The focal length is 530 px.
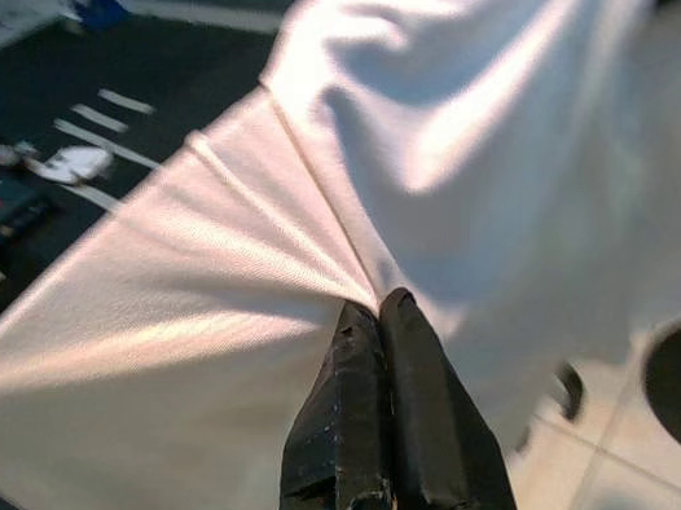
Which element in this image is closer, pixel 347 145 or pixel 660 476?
pixel 347 145

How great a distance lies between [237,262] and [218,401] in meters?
0.030

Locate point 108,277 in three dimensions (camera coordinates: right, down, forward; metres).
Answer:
(-0.047, 0.005, 0.102)

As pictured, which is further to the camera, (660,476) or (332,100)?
(660,476)

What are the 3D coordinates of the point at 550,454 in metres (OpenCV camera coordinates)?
(0.380, 0.363, 0.947)

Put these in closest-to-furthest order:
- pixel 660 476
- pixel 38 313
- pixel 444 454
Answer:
1. pixel 444 454
2. pixel 38 313
3. pixel 660 476

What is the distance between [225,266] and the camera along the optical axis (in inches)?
4.14

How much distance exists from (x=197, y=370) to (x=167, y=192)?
1.51 inches

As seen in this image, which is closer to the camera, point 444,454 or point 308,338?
point 444,454

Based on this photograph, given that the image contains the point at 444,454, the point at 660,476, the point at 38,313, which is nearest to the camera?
the point at 444,454

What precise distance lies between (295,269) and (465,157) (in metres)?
0.056

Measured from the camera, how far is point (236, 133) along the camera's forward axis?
0.390ft

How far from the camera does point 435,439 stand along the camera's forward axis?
0.210 ft

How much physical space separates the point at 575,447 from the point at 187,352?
102.2cm

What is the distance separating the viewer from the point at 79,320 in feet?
0.332

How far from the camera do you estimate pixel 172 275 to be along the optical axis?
4.05 inches

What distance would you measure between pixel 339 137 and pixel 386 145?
12mm

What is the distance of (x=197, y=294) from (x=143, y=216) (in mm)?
20

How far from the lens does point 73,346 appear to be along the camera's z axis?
0.330 ft

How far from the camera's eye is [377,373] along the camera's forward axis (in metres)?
0.077

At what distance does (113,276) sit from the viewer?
0.335 feet

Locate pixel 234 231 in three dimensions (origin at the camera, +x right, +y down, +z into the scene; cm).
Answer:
(-2.2, -0.5, 10.8)

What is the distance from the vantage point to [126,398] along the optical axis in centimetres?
10.3
